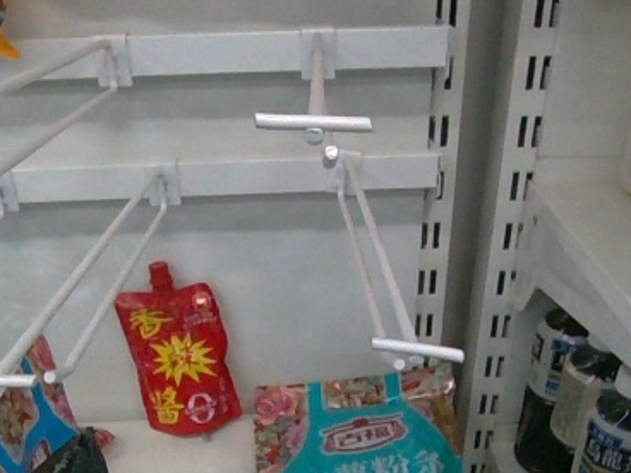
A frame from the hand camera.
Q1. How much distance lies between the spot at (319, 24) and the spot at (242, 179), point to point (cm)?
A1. Approx. 13.3 cm.

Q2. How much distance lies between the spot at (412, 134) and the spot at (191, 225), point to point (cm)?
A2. Approx. 20.5 cm.

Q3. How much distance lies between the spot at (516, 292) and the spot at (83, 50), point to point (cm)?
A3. Approx. 43.1 cm.

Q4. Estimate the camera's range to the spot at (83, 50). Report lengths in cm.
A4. Approx. 48.4 cm.

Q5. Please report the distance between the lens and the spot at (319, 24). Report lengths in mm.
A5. Approx. 540 mm.

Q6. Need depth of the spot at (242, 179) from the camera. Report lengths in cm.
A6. Approx. 56.8 cm.

